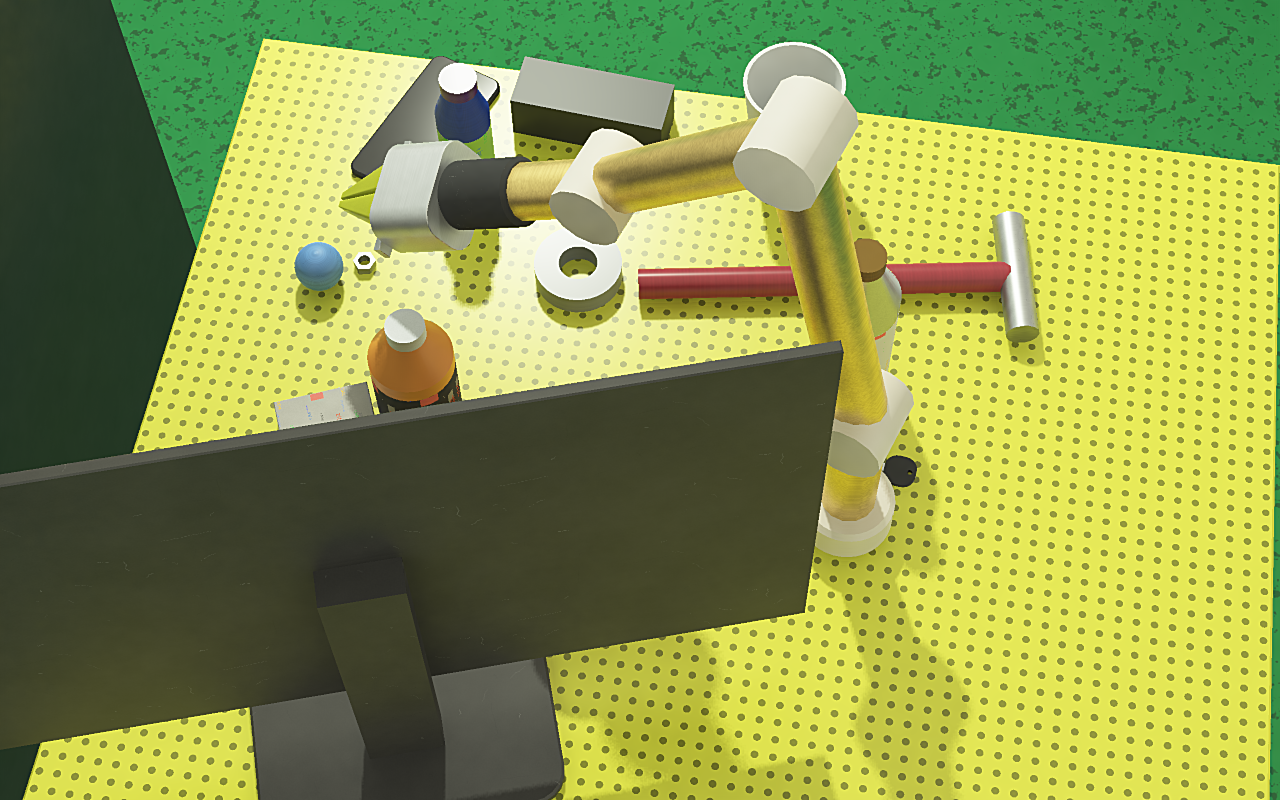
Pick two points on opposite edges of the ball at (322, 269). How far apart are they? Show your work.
Real size ≈ 3.9 cm
Edge pixels: (302, 249), (336, 283)
Size in the image = √((336 − 302)² + (283 − 249)²) = 48 px
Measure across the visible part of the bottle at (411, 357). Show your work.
Real size ≈ 6.5 cm
Edge pixels: (368, 364), (453, 351)
Size in the image = √((453 − 368)² + (364 − 351)²) = 86 px
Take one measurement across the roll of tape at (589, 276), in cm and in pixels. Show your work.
Real size ≈ 7.3 cm
Edge pixels: (534, 260), (619, 285)
Size in the image = √((619 − 534)² + (285 − 260)²) = 89 px
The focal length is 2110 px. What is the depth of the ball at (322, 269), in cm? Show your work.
Distance from the camera = focal length × real size / size in the image = 2110 × 3.9 / 48 = 171.4 cm
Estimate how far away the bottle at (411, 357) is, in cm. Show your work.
Distance from the camera = focal length × real size / size in the image = 2110 × 6.5 / 86 = 159.5 cm
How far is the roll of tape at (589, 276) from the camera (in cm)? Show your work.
Distance from the camera = focal length × real size / size in the image = 2110 × 7.3 / 89 = 173.1 cm
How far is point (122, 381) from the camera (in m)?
2.036
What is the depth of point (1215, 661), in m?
1.564
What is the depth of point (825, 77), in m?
1.727
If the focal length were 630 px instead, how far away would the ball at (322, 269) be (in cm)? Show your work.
Distance from the camera = focal length × real size / size in the image = 630 × 3.9 / 48 = 51.2 cm
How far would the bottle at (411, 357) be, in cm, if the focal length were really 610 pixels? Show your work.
Distance from the camera = focal length × real size / size in the image = 610 × 6.5 / 86 = 46.1 cm
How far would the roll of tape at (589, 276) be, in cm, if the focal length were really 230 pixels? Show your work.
Distance from the camera = focal length × real size / size in the image = 230 × 7.3 / 89 = 18.9 cm
